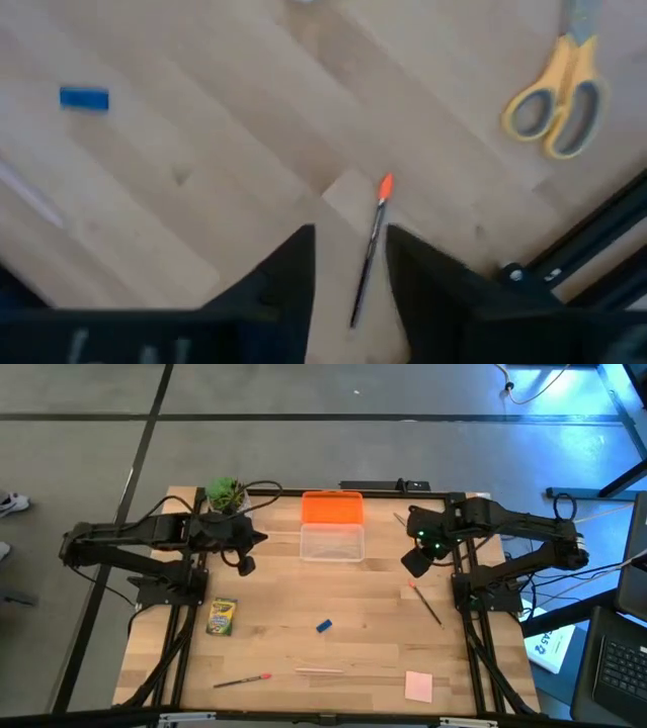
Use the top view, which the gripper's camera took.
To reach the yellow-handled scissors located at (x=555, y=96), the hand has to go right.
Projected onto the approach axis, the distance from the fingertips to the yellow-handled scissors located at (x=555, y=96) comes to 19.1cm.
